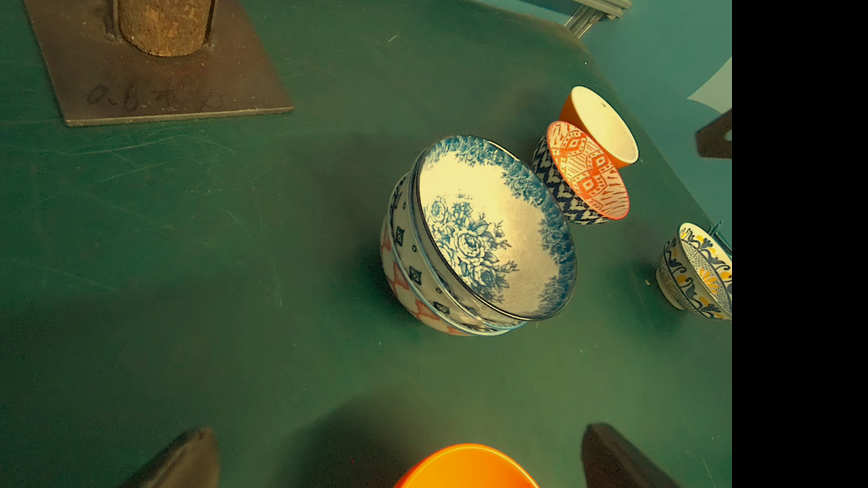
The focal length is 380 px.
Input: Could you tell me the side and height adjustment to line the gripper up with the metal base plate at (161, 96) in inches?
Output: Slide 6.0 inches left and 1.6 inches up.
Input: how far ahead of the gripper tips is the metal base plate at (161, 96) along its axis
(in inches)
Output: It's 7.2 inches.
